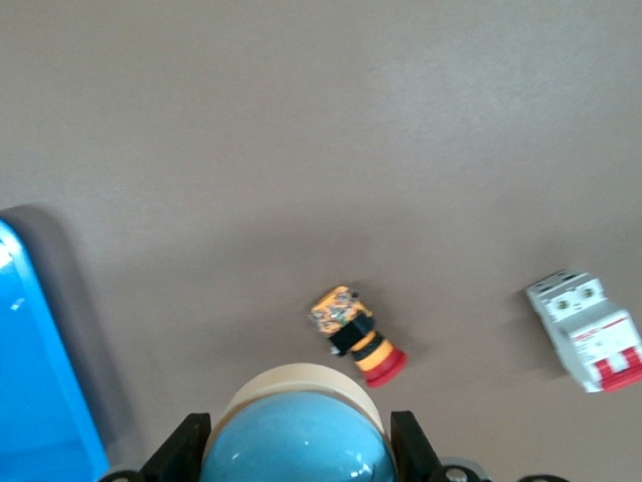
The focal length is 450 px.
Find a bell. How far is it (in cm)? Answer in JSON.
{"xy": [299, 475], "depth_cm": 11.3}
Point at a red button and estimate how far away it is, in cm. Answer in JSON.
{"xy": [357, 335], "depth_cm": 32.7}
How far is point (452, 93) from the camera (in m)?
0.313
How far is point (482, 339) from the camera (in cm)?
35.0
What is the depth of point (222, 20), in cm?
31.6
